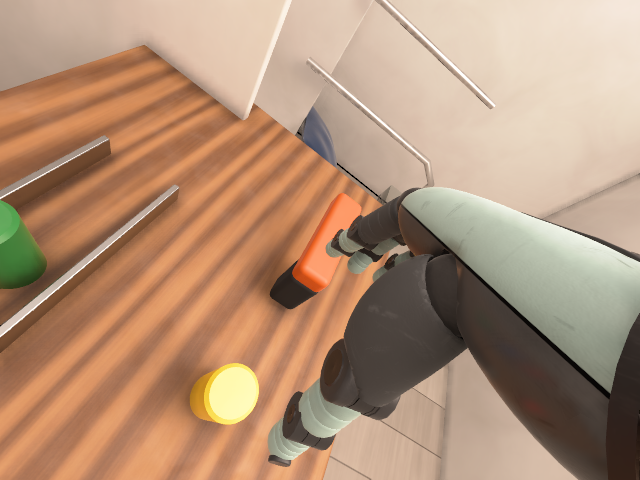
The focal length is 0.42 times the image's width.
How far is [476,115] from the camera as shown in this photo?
1496 mm

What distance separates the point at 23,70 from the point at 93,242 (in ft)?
2.644

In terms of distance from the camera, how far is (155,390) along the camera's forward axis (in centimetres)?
34.7

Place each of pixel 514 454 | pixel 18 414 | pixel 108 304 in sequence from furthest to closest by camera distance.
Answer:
pixel 514 454 > pixel 108 304 > pixel 18 414

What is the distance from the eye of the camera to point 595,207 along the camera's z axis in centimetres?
149.6

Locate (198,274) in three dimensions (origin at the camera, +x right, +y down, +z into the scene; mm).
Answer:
(-187, 53, 434)

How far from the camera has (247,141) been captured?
609 millimetres

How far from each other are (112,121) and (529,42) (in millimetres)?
1613

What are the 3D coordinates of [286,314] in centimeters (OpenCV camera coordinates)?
(-5.6, 12.5, 47.5)

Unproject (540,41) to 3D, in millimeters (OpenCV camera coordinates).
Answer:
(949, -855, 1216)

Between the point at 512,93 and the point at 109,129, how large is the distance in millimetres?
1661

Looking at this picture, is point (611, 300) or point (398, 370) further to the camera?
point (398, 370)

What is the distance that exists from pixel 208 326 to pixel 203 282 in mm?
67

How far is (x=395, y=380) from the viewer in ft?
0.262

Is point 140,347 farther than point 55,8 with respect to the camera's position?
No

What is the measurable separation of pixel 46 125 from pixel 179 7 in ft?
1.007

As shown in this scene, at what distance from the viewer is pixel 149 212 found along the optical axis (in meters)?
0.406

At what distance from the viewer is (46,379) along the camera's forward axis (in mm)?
307

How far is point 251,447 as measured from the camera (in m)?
0.369

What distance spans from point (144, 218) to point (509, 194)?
1944 mm

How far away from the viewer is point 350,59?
5.027 feet

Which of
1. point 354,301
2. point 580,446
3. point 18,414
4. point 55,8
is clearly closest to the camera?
point 580,446

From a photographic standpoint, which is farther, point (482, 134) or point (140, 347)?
point (482, 134)
